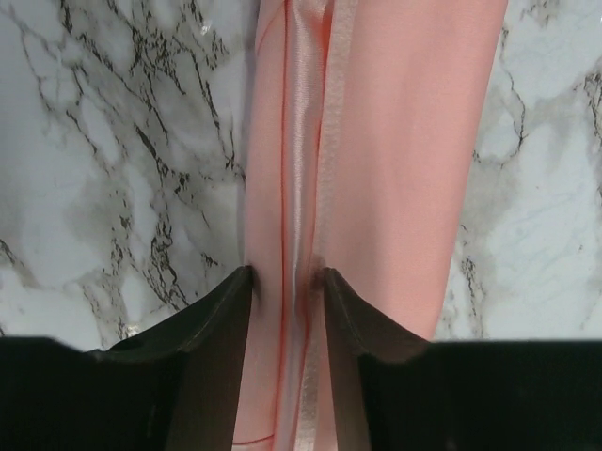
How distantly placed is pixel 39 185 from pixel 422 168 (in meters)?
0.148

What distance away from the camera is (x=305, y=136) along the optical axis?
13.3cm

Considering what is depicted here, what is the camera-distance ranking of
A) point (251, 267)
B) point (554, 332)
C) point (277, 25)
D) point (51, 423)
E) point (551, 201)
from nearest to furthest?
point (51, 423) < point (277, 25) < point (251, 267) < point (551, 201) < point (554, 332)

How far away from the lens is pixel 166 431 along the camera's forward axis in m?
0.061

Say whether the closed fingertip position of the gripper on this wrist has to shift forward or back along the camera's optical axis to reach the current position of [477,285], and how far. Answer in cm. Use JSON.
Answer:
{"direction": "forward", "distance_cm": 2.7}

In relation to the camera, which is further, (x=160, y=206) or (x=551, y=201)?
(x=551, y=201)

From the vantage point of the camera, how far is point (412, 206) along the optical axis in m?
0.154

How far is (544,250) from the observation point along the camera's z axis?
177 millimetres

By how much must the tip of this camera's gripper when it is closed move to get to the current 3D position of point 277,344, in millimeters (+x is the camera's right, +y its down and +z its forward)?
(-4, 30, 7)

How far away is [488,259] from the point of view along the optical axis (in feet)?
0.569

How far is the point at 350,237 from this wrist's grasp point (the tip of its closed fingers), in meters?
0.030

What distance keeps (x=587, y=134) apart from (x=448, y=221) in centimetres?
7.5

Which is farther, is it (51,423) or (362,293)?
(362,293)

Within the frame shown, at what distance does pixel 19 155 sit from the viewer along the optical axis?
0.132m

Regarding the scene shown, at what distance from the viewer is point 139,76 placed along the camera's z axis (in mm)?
131

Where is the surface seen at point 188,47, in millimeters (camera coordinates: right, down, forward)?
(-41, -65, 131)

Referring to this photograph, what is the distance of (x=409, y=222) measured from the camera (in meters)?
0.155

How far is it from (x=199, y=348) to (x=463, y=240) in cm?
13.5

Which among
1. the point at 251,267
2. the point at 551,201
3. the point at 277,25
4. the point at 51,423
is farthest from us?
the point at 551,201

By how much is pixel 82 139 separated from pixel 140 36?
4.3cm

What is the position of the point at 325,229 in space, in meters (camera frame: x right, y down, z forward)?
(0.009, 0.000, 0.147)

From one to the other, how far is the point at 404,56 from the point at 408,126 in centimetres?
2.5

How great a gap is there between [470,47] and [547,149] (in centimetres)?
6.1

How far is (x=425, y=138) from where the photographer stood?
0.147 metres

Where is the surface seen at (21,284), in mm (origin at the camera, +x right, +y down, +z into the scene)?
(-112, 22, 145)

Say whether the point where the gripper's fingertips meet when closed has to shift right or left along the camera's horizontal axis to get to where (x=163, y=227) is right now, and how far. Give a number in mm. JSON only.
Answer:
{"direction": "left", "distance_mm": 50}
